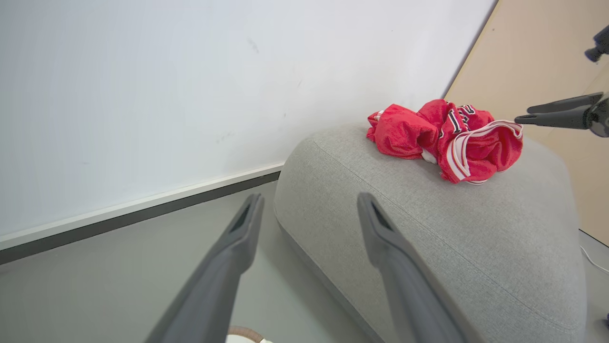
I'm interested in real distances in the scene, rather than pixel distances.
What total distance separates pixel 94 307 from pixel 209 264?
555 millimetres

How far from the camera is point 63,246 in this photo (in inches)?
19.41

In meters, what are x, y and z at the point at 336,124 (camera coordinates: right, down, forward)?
(0.124, -0.223, 0.916)

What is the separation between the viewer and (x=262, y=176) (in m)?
0.806

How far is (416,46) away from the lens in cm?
95.1

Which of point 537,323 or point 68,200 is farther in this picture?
point 68,200

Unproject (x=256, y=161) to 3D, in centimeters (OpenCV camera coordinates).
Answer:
(-15.7, -6.3, 75.5)

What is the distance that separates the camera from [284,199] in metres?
0.527

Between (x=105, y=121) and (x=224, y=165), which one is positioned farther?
(x=224, y=165)

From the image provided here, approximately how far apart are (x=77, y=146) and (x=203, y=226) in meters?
0.325

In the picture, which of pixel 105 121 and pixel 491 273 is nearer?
pixel 491 273

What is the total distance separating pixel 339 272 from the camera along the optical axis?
1.467ft

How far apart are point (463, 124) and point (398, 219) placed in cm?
19.7

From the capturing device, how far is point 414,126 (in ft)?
1.287

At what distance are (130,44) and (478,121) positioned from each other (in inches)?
23.82

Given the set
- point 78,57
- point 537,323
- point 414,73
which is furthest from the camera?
point 414,73

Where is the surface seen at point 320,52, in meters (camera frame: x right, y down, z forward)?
(0.046, -0.366, 0.658)

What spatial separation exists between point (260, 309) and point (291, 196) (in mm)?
256

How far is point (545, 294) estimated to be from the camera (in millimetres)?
283

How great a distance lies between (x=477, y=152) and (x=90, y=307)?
2.493ft

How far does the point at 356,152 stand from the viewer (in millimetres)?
443

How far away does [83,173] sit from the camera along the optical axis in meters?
0.450

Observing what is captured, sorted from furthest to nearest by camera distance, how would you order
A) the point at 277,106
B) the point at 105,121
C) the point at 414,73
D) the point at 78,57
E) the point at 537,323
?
the point at 414,73, the point at 277,106, the point at 105,121, the point at 78,57, the point at 537,323
